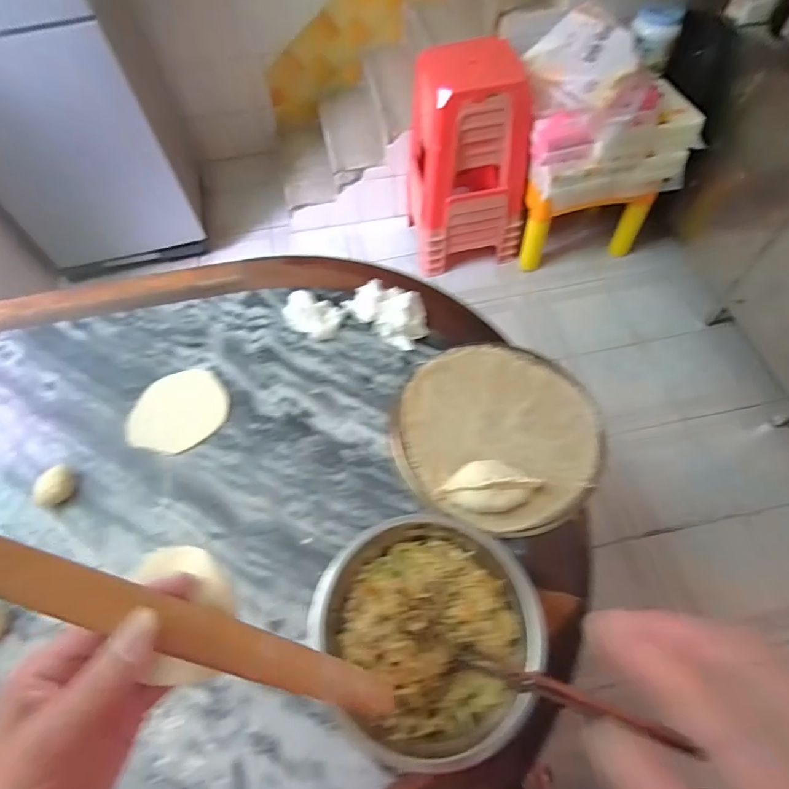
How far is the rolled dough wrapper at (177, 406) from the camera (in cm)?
64.0
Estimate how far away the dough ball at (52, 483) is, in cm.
58.9
